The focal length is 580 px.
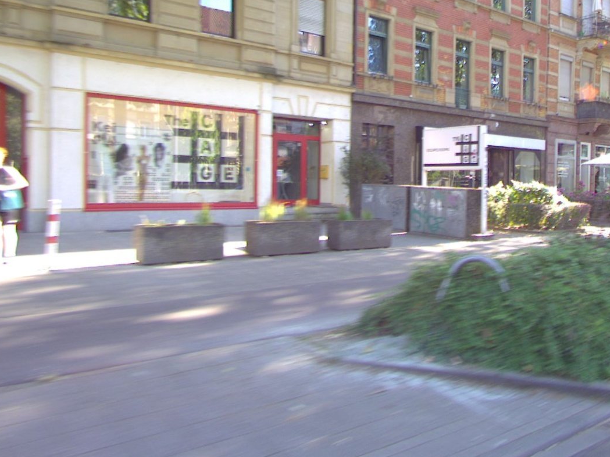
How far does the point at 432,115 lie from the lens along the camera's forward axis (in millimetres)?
21339

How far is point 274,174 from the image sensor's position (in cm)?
1864

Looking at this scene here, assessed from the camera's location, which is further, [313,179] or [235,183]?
[313,179]

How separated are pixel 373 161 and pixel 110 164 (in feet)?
24.2

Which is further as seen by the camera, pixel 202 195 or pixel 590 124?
pixel 590 124

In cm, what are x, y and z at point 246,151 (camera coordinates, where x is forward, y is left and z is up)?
(1791, 174, 227)

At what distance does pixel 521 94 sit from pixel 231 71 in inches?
554

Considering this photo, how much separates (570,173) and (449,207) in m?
15.9

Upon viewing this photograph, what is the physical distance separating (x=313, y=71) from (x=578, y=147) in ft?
51.3

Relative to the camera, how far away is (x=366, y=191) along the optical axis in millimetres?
17374

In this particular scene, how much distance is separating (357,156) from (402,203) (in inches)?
119

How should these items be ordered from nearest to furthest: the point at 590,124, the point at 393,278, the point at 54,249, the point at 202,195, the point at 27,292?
the point at 27,292 → the point at 393,278 → the point at 54,249 → the point at 202,195 → the point at 590,124

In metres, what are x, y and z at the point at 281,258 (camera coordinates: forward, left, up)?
(10.15, 0.39, -0.49)

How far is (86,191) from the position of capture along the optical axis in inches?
590

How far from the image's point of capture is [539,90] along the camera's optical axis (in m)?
25.0

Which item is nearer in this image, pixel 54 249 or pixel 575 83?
pixel 54 249

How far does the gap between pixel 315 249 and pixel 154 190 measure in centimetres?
677

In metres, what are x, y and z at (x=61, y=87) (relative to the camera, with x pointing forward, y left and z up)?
(14.30, 5.70, 3.25)

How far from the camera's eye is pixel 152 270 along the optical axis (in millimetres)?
8873

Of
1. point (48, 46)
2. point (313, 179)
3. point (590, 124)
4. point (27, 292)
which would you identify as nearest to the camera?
point (27, 292)

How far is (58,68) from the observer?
46.6 feet

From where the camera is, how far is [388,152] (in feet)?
67.7

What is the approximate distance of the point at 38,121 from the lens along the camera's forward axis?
14.3 meters
